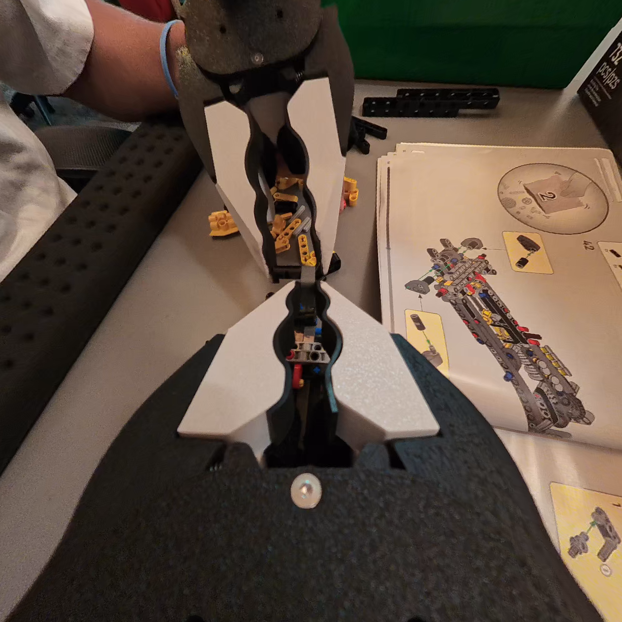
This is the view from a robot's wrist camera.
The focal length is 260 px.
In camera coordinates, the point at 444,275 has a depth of 19.6 cm.
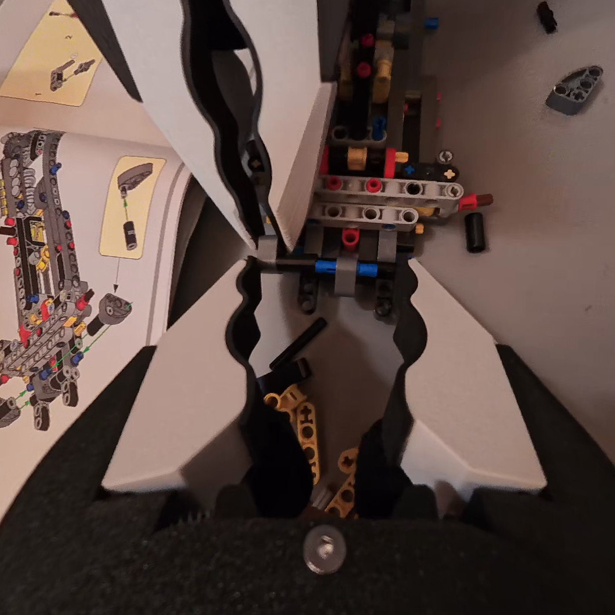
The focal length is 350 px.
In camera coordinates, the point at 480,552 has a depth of 4.8 cm.
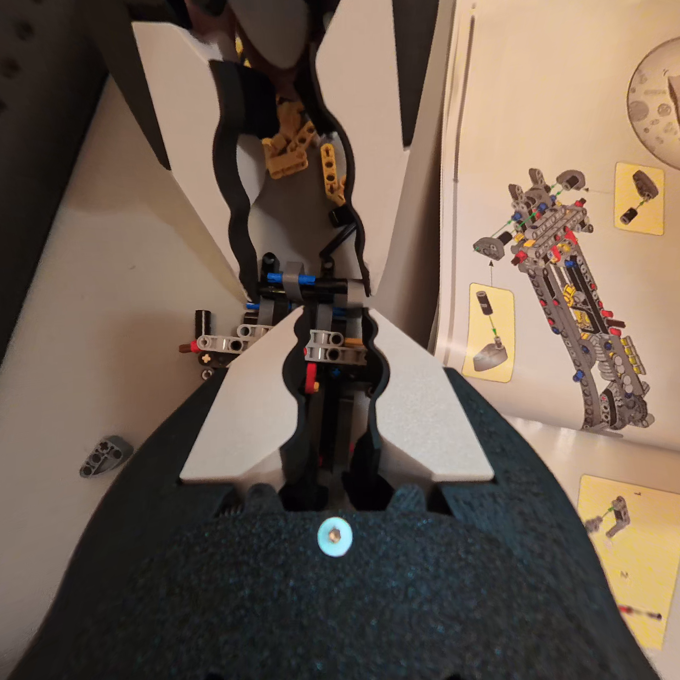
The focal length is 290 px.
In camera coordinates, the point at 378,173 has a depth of 10.6 cm.
